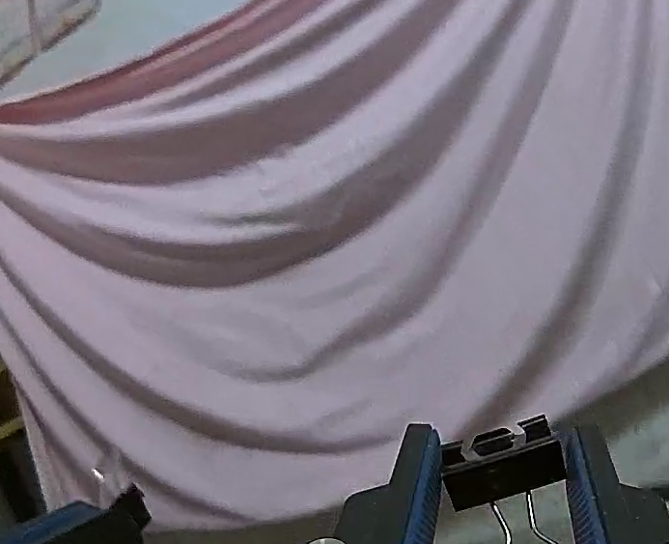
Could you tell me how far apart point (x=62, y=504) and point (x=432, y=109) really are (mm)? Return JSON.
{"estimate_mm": 1162}
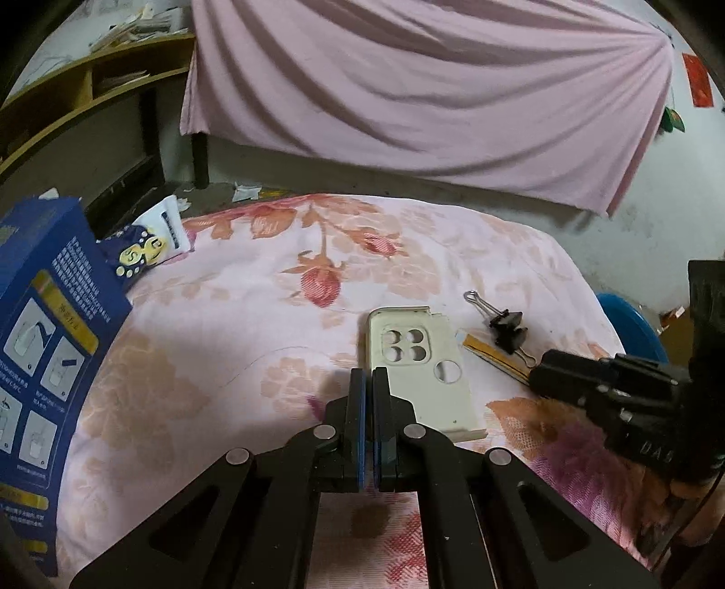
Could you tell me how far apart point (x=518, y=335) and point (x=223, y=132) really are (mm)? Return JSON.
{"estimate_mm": 1051}
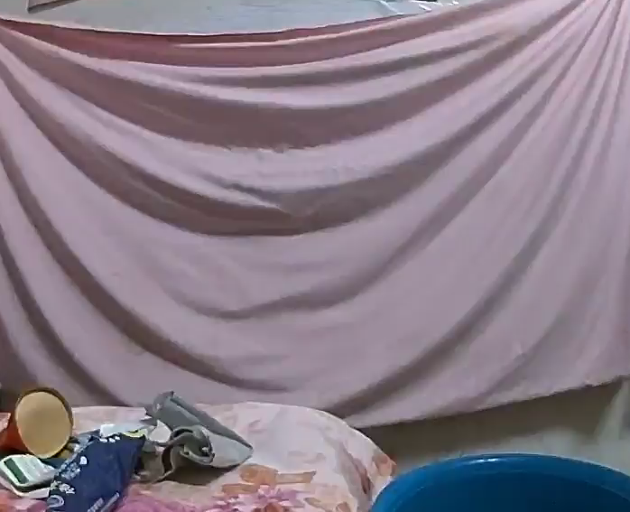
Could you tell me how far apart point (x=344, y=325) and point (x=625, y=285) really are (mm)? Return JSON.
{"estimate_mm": 679}
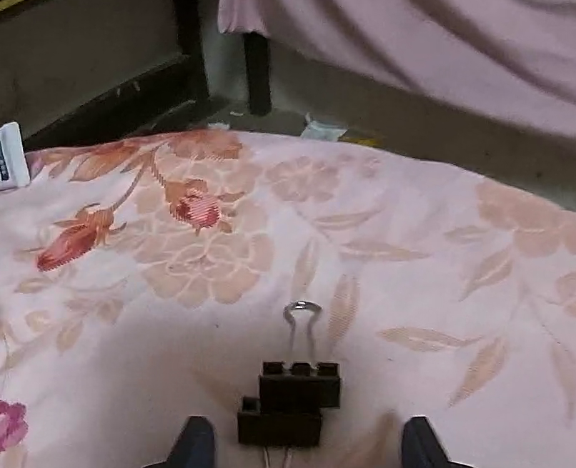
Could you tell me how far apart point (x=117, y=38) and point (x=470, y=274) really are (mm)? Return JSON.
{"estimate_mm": 1289}
